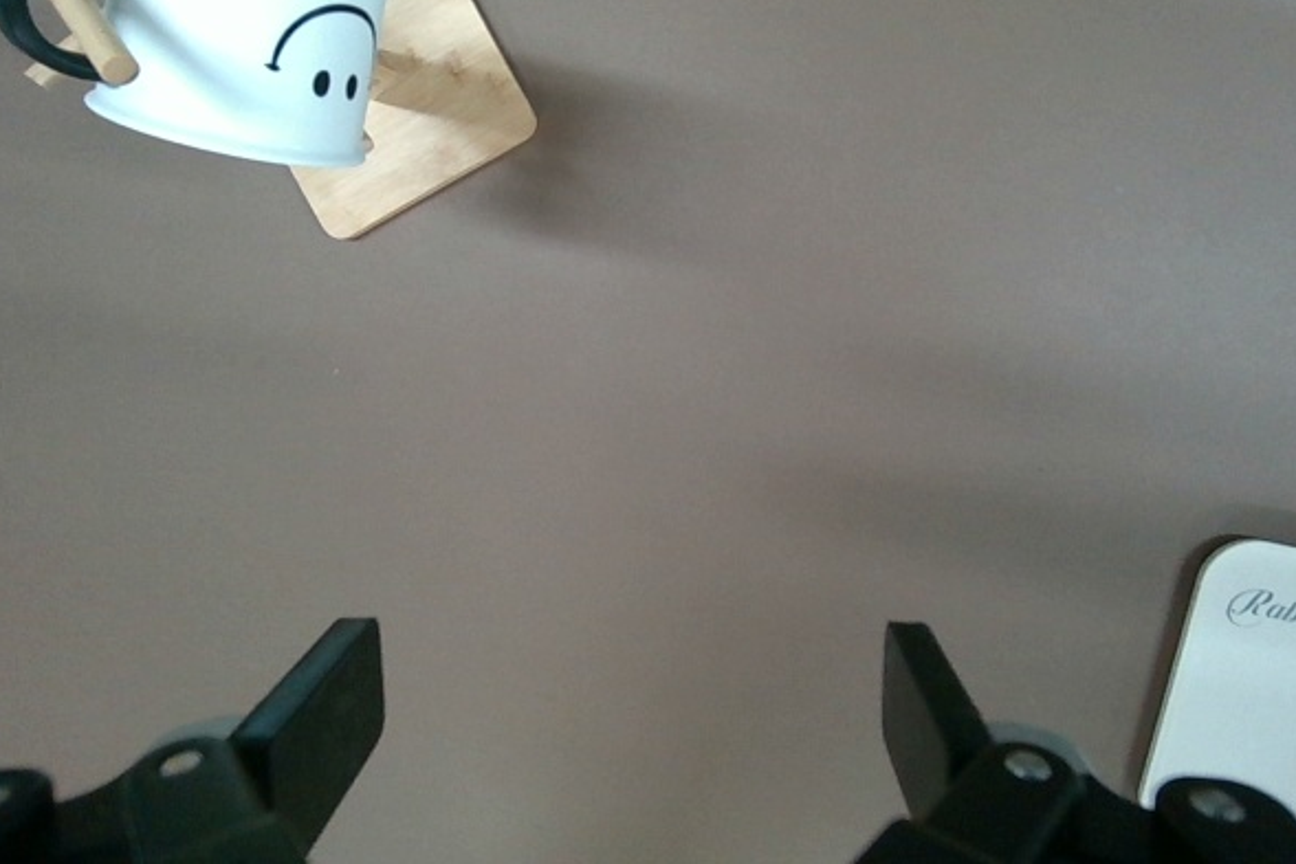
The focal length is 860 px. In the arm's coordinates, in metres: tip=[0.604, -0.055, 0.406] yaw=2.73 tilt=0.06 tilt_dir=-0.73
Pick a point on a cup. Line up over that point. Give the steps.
Cup: pixel (243, 7)
Where the gripper would land: (707, 395)
Offset right in the image ≈ -0.135 m
Offset up in the image ≈ 0.166 m
Image right, in the arm's axes = (cos(yaw), sin(yaw)) = (cos(2.73), sin(2.73)) = (-0.916, 0.400)
Image up, in the arm's axes = (-sin(yaw), cos(yaw)) = (-0.400, -0.916)
Move = offset right · image right + offset up · image up = -0.135 · (-0.916, 0.400) + 0.166 · (-0.400, -0.916) = (0.057, -0.206) m
Target = tip + move = (0.604, -0.055) + (0.057, -0.206) = (0.661, -0.261) m
Distance to move = √(0.057² + (-0.206)²) = 0.214 m
Lined up to begin with (within 0.02 m)? 0.214 ≥ 0.02, so no
